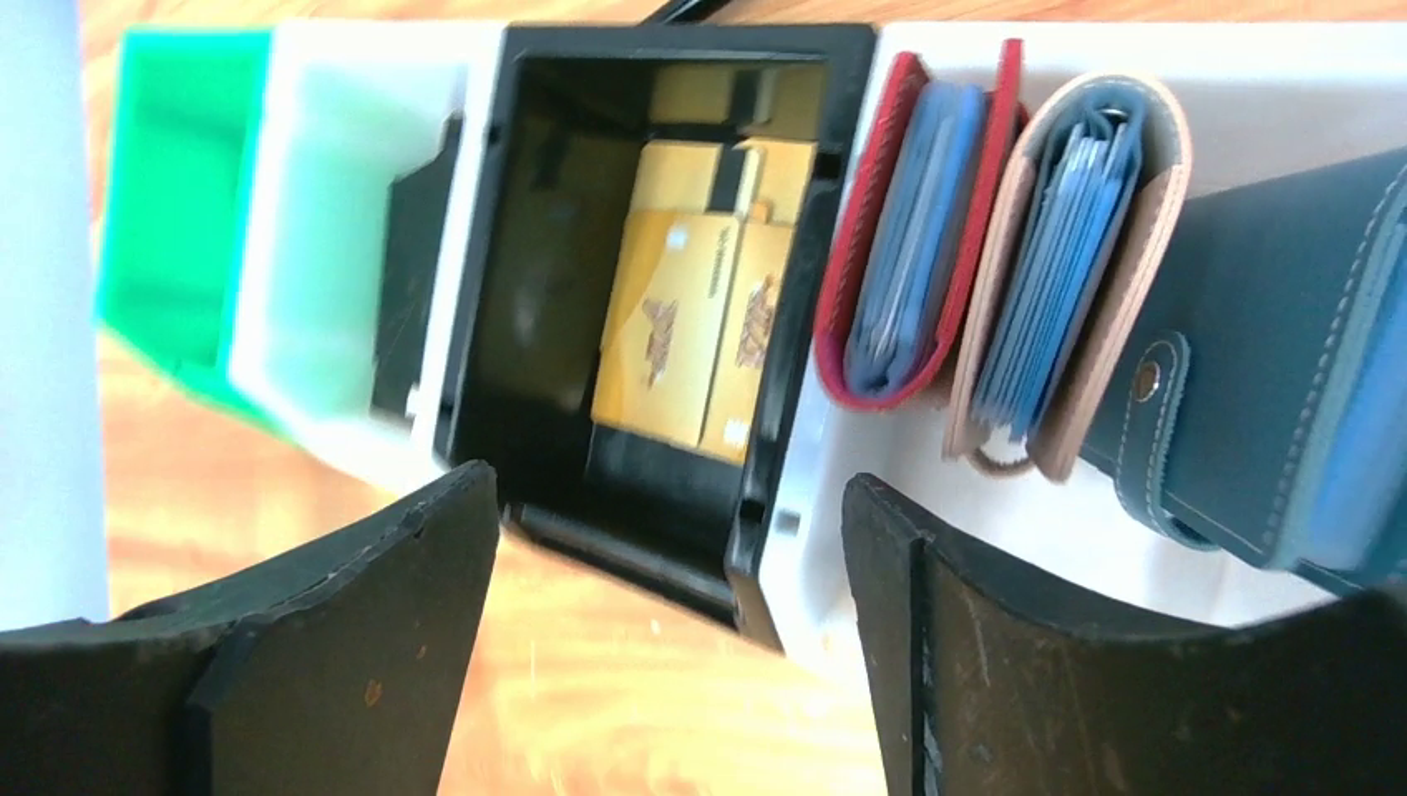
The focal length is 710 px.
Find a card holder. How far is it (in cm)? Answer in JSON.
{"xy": [1092, 191], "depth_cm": 12.8}
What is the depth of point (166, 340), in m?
0.37
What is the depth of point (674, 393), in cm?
27.3
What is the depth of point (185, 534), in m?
0.45
